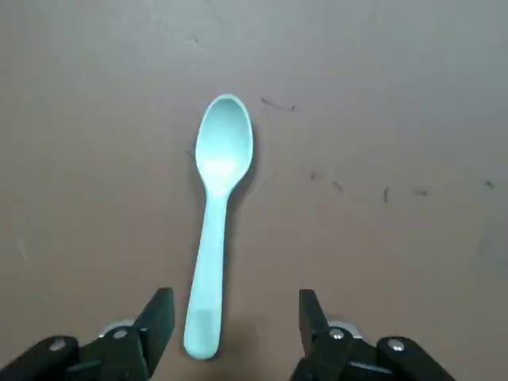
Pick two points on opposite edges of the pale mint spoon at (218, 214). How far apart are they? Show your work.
Actual size ~ 15.3 cm
Opposite edges: (205, 359), (229, 94)
Apparent size = sqrt((229 - 205)**2 + (359 - 94)**2) = 266 px
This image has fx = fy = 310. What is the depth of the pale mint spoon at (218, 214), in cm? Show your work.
Distance from the camera = focal length * actual size / apparent size = 310 * 15.3 / 266 = 17.8 cm
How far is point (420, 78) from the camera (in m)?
0.169
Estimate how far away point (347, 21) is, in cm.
17.2
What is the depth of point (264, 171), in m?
0.180
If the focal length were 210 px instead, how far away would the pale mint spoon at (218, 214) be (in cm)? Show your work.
Distance from the camera = focal length * actual size / apparent size = 210 * 15.3 / 266 = 12.1 cm
